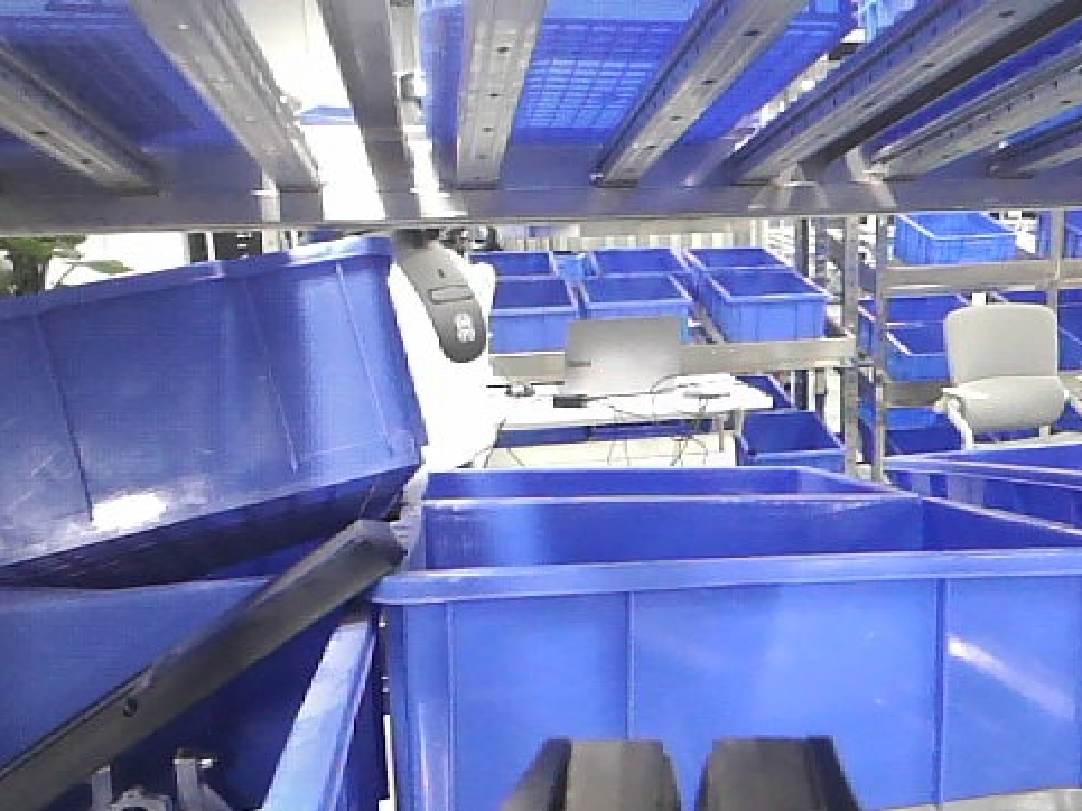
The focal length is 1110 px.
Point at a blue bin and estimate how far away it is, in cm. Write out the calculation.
Position in the image: (164, 446)
Edges: (160, 273), (212, 568)
Size in pixels = √((212 − 160)² + (568 − 273)²) = 300 px
Actual size ≈ 21.0 cm
Depth = focal length × actual size ÷ size in pixels = 1110 × 21.0 ÷ 300 = 77.7 cm
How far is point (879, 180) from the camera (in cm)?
106.3
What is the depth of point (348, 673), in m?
0.534
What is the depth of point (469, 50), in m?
0.677
